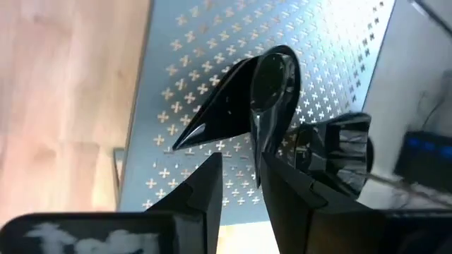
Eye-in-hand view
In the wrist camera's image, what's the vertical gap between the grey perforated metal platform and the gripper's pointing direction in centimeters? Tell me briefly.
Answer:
Should be 6.1 cm up.
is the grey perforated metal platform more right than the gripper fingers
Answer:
no
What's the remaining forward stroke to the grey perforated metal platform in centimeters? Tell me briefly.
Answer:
Roughly 7.2 cm.
